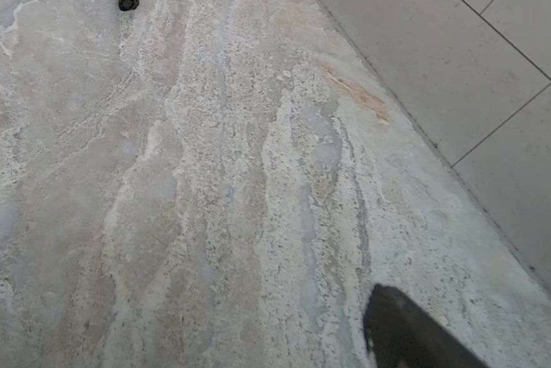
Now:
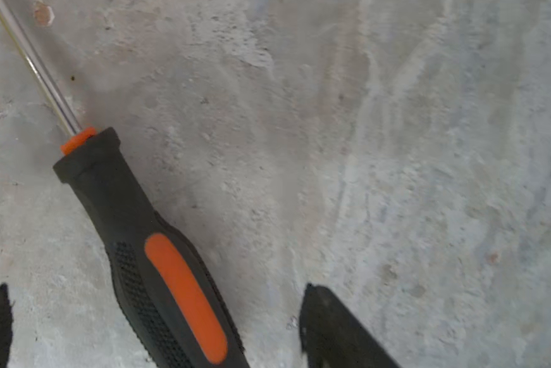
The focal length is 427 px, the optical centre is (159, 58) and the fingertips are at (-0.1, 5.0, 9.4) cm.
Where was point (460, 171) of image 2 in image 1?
out of view
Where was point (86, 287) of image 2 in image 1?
out of view
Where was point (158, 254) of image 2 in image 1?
out of view
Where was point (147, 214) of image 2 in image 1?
out of view
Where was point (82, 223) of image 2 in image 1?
out of view
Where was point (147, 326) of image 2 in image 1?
out of view
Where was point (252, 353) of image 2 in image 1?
out of view
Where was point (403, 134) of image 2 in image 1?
[156, 362]
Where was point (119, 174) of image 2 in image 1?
out of view
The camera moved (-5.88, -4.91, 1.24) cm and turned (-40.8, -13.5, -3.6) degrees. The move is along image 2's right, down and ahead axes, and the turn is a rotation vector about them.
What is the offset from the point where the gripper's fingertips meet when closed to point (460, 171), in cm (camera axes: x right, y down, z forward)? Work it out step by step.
In image 1: out of view, so can't triangulate
Depth by eye ≈ 16.8 cm
Right of the camera ≈ 11.9 cm
Down from the camera ≈ 4.2 cm
From the fingertips = (right, down, depth) − fingertips = (11.9, 4.2, 16.8) − (-0.1, 5.0, 9.4) = (12.0, -0.8, 7.4) cm
Is that point where the fingertips would close? no
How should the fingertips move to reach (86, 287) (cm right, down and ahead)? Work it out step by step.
In image 1: out of view, so can't triangulate
Depth by eye ≈ 16.0 cm
Right of the camera ≈ -2.7 cm
Down from the camera ≈ 8.0 cm
From the fingertips = (right, down, depth) − fingertips = (-2.7, 8.0, 16.0) − (-0.1, 5.0, 9.4) = (-2.6, 3.0, 6.6) cm
Is that point where the fingertips would close? no
